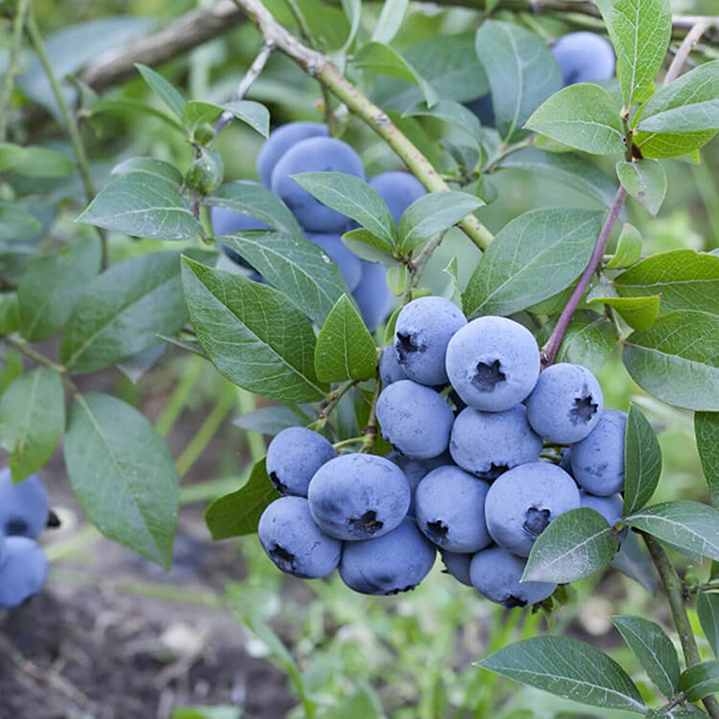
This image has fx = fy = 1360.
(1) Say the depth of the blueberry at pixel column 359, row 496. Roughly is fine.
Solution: 205 mm
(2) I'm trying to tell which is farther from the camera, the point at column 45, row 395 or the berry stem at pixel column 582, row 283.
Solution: The point at column 45, row 395
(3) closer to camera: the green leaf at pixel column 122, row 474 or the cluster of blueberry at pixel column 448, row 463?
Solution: The cluster of blueberry
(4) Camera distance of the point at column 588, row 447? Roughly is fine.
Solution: 213 mm
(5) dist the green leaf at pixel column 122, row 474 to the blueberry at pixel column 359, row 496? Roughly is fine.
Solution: 92 mm
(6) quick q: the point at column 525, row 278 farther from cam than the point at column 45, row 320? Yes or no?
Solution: No
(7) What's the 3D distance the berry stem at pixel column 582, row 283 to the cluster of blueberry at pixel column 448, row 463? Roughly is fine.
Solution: 40 mm
